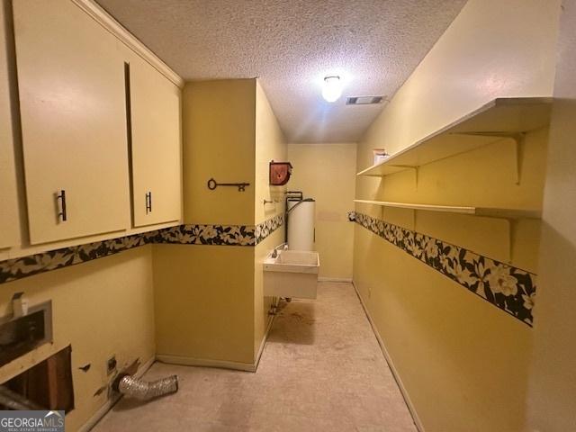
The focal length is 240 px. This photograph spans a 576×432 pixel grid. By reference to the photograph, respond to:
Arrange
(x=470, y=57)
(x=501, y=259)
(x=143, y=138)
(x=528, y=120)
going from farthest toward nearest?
(x=143, y=138) > (x=470, y=57) > (x=501, y=259) > (x=528, y=120)

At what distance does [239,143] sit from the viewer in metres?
1.82

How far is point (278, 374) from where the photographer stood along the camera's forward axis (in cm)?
187

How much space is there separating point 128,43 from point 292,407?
2.40 metres

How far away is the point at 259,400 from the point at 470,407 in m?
1.23

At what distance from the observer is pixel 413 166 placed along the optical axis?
1.59 meters

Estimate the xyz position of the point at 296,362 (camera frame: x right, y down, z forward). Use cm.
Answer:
(7, 124, 202)

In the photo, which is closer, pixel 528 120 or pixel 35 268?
pixel 528 120

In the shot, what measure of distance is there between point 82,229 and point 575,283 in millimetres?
1683

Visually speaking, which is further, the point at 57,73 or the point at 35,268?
the point at 35,268

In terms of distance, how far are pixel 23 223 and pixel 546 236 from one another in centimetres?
167

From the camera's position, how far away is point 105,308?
1531mm

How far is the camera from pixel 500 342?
853mm

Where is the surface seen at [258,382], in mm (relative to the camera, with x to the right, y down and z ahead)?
(-219, 1249, 1791)

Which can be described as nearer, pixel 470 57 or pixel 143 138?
pixel 470 57

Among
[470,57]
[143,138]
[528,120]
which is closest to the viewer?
[528,120]

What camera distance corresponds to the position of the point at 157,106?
1.55 metres

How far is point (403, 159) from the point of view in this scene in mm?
1396

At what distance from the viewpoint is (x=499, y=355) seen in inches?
33.7

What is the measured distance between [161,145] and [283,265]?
1.34m

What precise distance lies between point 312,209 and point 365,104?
5.67 ft

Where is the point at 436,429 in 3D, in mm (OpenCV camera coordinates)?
(774, 1111, 1244)

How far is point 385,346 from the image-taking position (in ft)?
6.89
